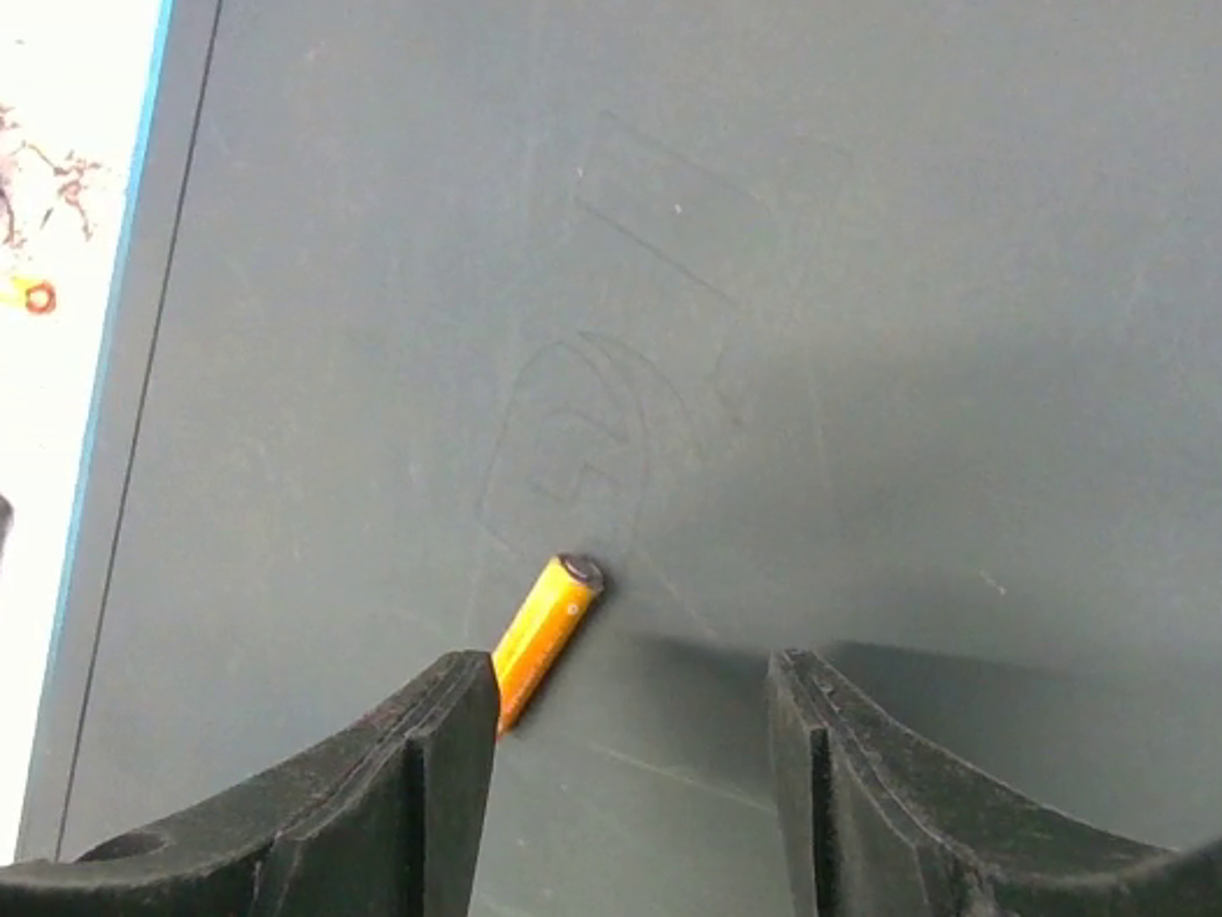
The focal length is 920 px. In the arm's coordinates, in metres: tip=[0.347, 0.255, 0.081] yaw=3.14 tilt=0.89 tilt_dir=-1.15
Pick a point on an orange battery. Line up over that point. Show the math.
Orange battery: at (571, 583)
Where the gripper would land: (686, 652)
Offset right in the image ≈ -0.020 m
Offset up in the image ≈ 0.013 m
Image right, in the arm's axes = (cos(yaw), sin(yaw)) = (cos(3.14), sin(3.14)) = (-1.000, 0.002)
Image up, in the arm's axes = (-sin(yaw), cos(yaw)) = (-0.002, -1.000)
Move = offset right × image right + offset up × image up = -0.020 × (-1.000, 0.002) + 0.013 × (-0.002, -1.000) = (0.020, -0.013) m
Target = tip + move = (0.347, 0.255) + (0.020, -0.013) = (0.367, 0.242) m
Distance to move = √(0.020² + (-0.013)²) = 0.024 m
Already lined up (within 0.02 m)? 0.024 ≥ 0.02, so no
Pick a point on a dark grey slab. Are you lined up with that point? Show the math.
Dark grey slab: at (948, 338)
Where the gripper would land: (686, 652)
Offset right in the image ≈ 0.046 m
Offset up in the image ≈ 0.053 m
Image right, in the arm's axes = (cos(yaw), sin(yaw)) = (cos(3.14), sin(3.14)) = (-1.000, 0.002)
Image up, in the arm's axes = (-sin(yaw), cos(yaw)) = (-0.002, -1.000)
Move = offset right × image right + offset up × image up = 0.046 × (-1.000, 0.002) + 0.053 × (-0.002, -1.000) = (-0.046, -0.053) m
Target = tip + move = (0.347, 0.255) + (-0.046, -0.053) = (0.301, 0.202) m
Distance to move = √((-0.046)² + (-0.053)²) = 0.070 m
Lined up (within 0.02 m)? 0.070 ≥ 0.02, so no
